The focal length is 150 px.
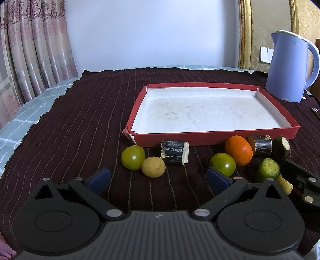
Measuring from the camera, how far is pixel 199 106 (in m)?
0.32

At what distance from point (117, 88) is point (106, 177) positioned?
1.296ft

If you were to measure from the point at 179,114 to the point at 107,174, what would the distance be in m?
0.21

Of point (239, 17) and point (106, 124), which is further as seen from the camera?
point (239, 17)

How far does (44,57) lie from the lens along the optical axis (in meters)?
0.70

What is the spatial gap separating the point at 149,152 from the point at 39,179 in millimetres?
188

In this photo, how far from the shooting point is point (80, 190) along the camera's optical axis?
0.07 m

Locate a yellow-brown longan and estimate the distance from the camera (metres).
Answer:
[153, 167], 0.178 metres

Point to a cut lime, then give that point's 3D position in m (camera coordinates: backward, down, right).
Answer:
[268,170], at (-0.148, 0.047, 0.138)

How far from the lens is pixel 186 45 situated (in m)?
0.80

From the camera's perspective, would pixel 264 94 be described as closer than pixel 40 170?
No

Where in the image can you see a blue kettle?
(290, 66)

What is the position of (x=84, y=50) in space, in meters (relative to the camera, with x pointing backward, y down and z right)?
(-0.927, -0.640, -0.580)

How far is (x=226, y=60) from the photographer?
798 mm

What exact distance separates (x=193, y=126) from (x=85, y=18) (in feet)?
3.74

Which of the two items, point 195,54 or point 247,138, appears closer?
point 247,138

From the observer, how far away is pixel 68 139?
262 mm

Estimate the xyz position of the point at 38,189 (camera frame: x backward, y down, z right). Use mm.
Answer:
(-65, 34, -74)

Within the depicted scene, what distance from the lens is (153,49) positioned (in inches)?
34.01

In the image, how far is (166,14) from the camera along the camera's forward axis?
27.50 inches

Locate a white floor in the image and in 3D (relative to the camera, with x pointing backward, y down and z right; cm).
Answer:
(210,112), at (-30.4, -4.5, 11.0)
